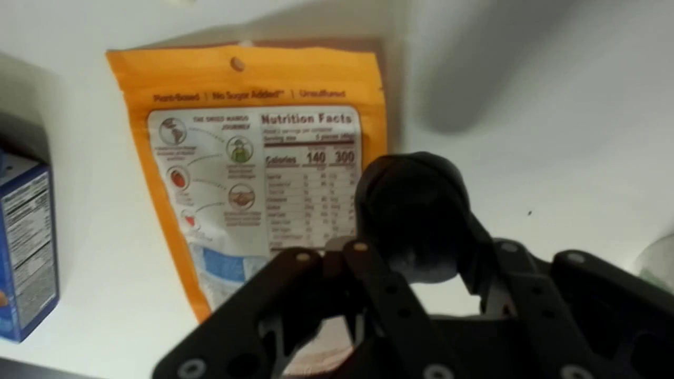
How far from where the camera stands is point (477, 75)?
189 millimetres

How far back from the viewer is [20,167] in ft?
0.769

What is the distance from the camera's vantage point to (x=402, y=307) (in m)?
0.091

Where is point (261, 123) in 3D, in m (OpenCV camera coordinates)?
(-0.041, -0.035, 0.200)

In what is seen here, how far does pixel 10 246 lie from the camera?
235 mm

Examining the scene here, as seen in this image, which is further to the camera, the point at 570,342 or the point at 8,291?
the point at 8,291

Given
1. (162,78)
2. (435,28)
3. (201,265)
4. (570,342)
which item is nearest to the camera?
(570,342)

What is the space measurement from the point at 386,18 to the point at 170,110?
0.401ft

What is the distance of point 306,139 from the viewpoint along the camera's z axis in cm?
19.9

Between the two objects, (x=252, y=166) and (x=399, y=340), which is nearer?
(x=399, y=340)

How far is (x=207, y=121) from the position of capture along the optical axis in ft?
0.673

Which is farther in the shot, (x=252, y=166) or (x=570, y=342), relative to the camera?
(x=252, y=166)

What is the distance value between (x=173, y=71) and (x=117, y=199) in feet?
0.359

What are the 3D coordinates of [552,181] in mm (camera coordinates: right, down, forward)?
(117, -5, 213)

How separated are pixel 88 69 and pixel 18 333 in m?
0.200

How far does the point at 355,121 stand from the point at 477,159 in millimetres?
72

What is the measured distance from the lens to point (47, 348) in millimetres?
363

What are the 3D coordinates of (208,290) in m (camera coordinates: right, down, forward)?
(-0.082, 0.062, 0.241)

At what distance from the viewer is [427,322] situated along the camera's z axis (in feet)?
0.276

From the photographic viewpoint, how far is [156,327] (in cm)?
32.7

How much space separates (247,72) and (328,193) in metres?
0.074

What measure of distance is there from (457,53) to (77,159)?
23.6cm

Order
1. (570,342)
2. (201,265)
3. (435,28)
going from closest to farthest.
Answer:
(570,342) → (435,28) → (201,265)
